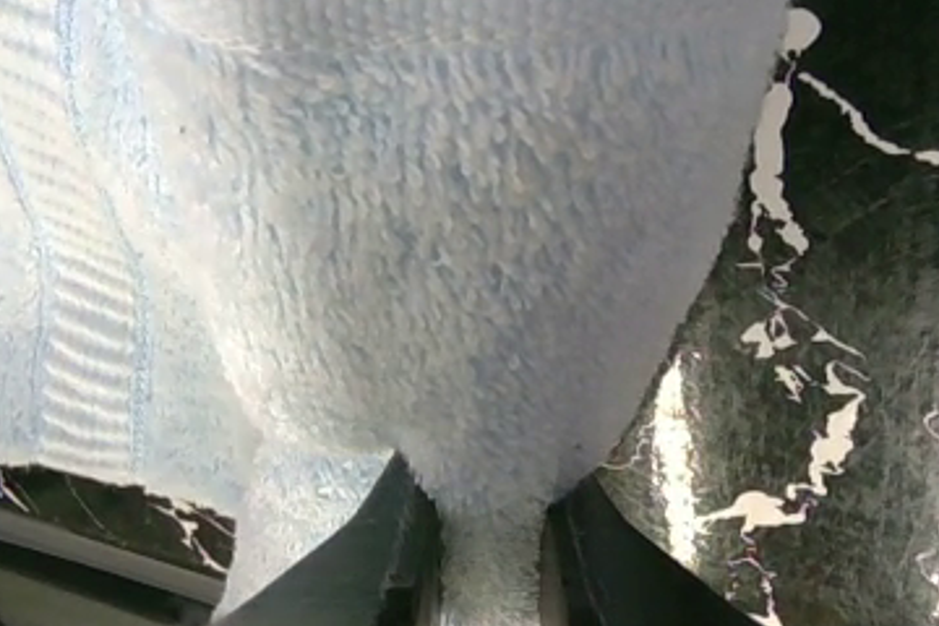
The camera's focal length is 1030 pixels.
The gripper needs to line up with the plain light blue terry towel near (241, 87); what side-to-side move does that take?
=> 2.5 cm to the left or so.
